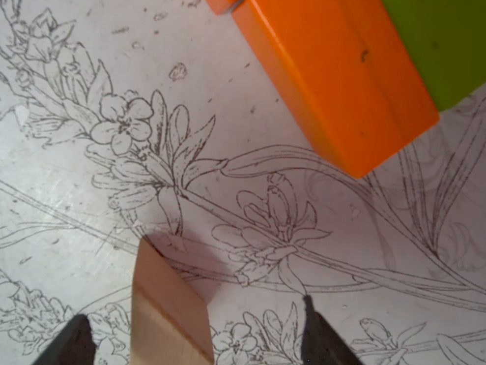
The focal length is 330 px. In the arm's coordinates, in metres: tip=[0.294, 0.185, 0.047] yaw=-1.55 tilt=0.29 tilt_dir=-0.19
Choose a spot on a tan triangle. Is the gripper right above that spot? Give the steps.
Tan triangle: pixel (167, 347)
Where the gripper would land: (192, 258)
Offset right in the image ≈ -0.009 m
Offset up in the image ≈ -0.014 m
Image right, in the arm's axes = (cos(yaw), sin(yaw)) = (cos(-1.55), sin(-1.55)) = (0.021, -1.000)
Image up, in the arm's axes = (-sin(yaw), cos(yaw)) = (1.000, 0.021)
Move = offset right · image right + offset up · image up = -0.009 · (0.021, -1.000) + (-0.014) · (1.000, 0.021) = (-0.014, 0.009) m
Goal = tip + move = (0.294, 0.185) + (-0.014, 0.009) = (0.280, 0.194) m
Length of the move = √((-0.014)² + 0.009²) = 0.017 m
Lined up (within 0.02 m)? 0.017 < 0.02, so yes
